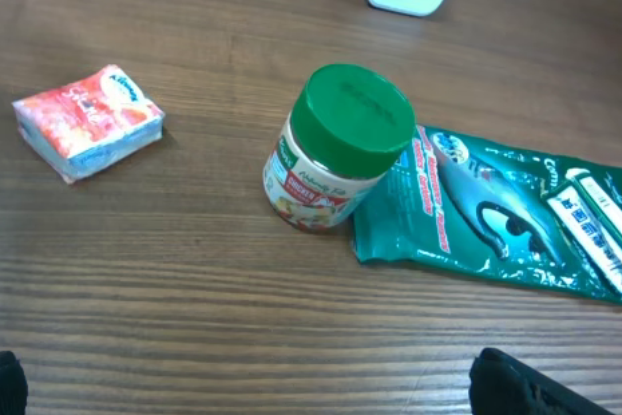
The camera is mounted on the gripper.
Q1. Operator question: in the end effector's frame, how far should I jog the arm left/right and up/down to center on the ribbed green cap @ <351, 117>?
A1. right 2.1 inches and up 0.8 inches

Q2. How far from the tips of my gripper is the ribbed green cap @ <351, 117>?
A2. 6.7 inches

